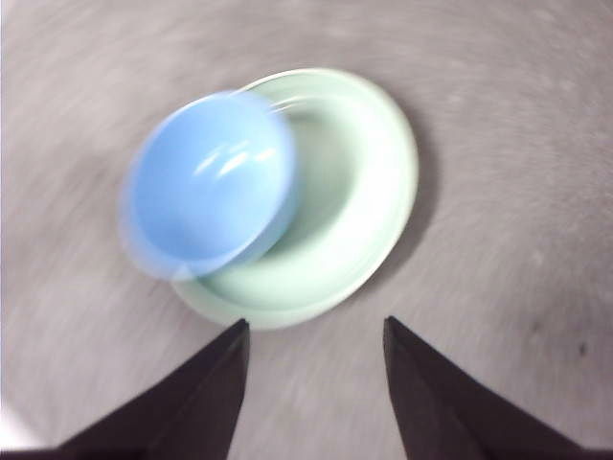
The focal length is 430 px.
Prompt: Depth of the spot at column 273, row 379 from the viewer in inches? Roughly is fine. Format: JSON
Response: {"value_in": 12}

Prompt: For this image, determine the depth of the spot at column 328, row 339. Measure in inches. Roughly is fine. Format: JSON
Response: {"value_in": 11}

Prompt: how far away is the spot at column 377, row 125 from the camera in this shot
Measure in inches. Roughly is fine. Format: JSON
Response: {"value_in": 12}

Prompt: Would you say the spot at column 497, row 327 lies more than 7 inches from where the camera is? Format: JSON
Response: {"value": true}

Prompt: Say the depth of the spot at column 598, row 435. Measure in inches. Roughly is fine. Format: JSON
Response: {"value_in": 8}

